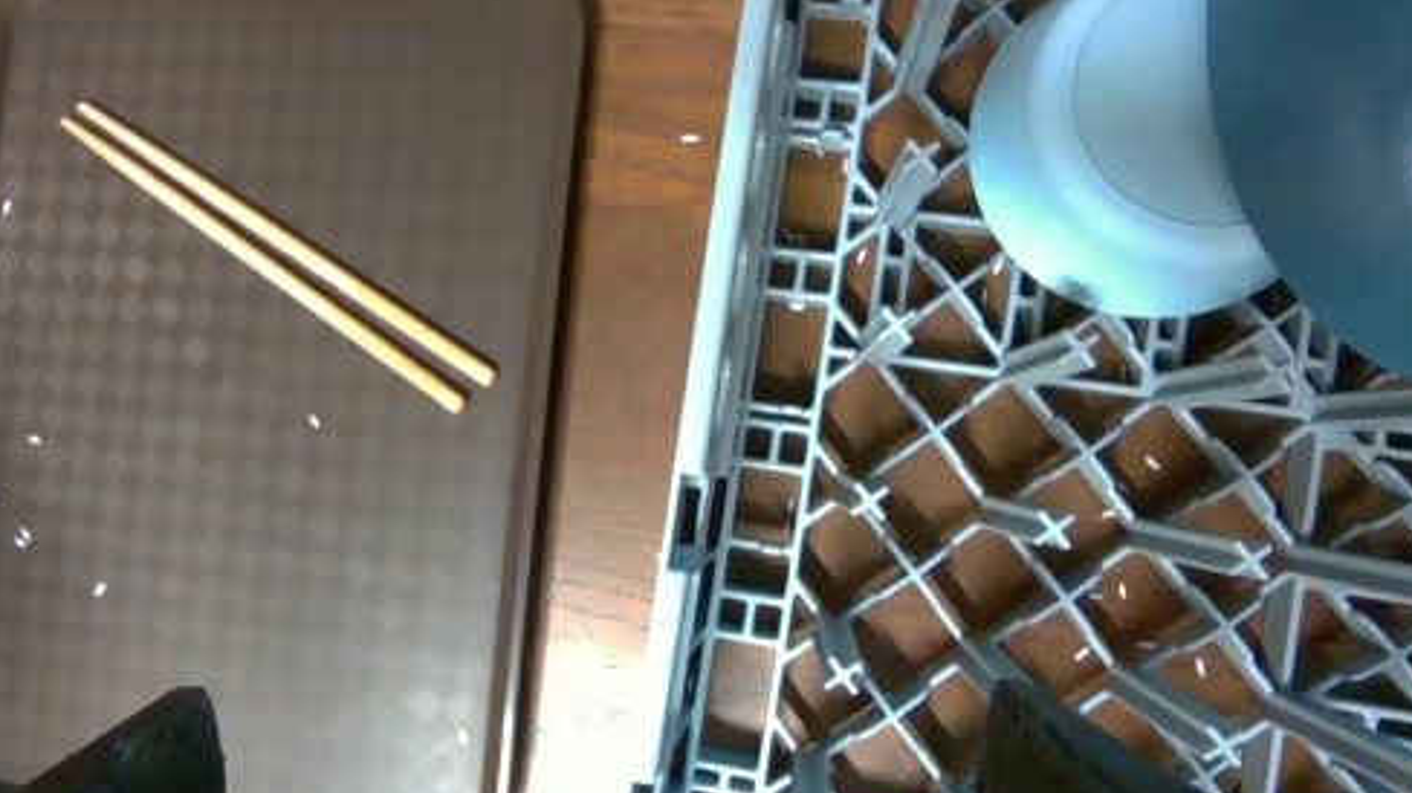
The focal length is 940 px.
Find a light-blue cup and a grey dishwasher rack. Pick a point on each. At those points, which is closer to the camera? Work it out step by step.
Light-blue cup: pixel (1126, 151), depth ≈ 26.7 cm
Grey dishwasher rack: pixel (852, 626), depth ≈ 36.4 cm
Depths: 26.7 < 36.4
Answer: light-blue cup
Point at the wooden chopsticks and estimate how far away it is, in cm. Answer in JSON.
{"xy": [267, 267], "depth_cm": 41.7}
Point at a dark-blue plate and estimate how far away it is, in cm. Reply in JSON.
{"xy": [1401, 105], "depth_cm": 23.1}
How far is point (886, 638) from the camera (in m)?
0.363
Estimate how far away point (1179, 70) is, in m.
0.263
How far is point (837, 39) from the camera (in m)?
0.368
